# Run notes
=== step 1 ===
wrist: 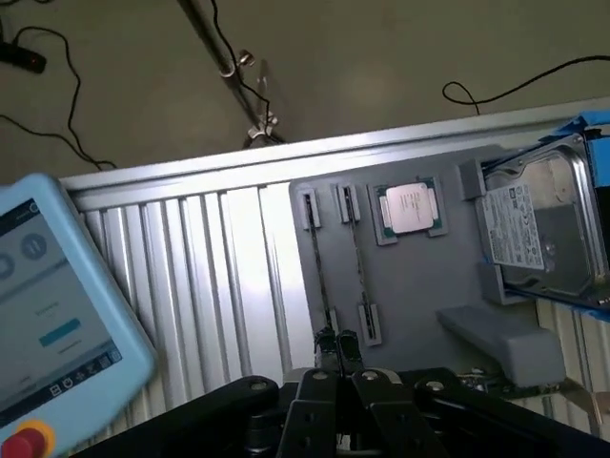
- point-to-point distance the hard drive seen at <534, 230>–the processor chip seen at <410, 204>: 11 cm
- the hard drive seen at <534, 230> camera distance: 25 cm
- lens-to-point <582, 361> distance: 35 cm
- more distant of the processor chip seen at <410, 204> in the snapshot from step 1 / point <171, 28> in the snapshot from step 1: point <171, 28> in the snapshot from step 1
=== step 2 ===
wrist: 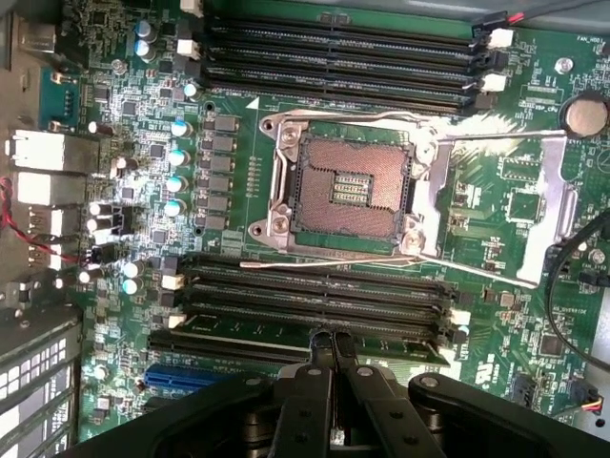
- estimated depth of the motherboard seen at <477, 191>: 20 cm
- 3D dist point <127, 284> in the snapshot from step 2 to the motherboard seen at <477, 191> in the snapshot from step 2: 19 cm
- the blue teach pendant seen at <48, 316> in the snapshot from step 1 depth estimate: 33 cm
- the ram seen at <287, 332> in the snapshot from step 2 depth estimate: 19 cm
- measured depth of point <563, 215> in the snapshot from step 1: 22 cm
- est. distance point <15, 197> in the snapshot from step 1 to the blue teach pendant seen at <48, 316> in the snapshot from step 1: 11 cm
